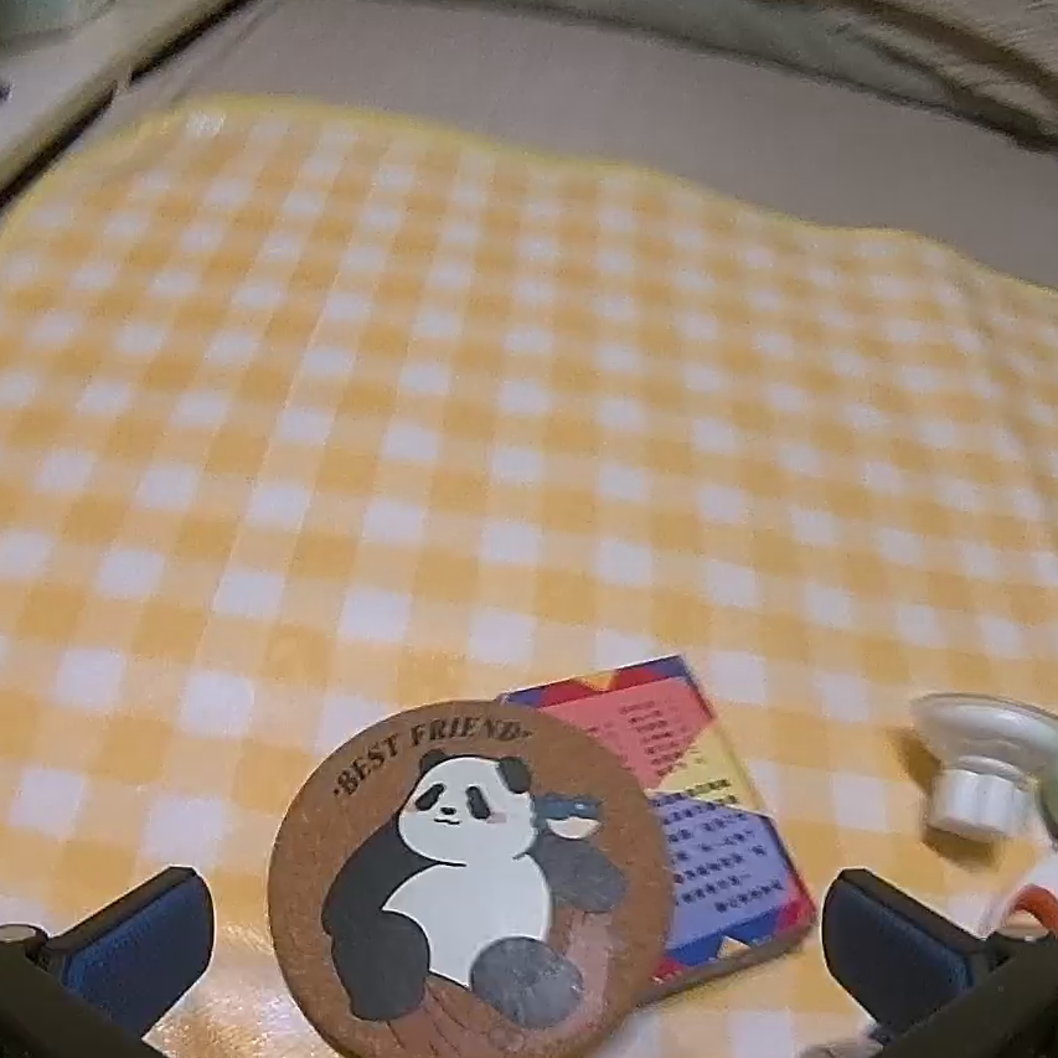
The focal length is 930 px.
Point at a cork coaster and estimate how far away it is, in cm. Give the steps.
Location: (468, 894)
Edges: (271, 934), (665, 855)
Size in pixels = √((665 - 271)² + (934 - 855)²) = 402 px
Actual size ≈ 9.5 cm
Depth = focal length × actual size / size in pixels = 930 × 9.5 / 402 = 22.0 cm
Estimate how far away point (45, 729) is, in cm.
23.3
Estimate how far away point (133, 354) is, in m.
0.33
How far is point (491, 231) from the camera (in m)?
0.42
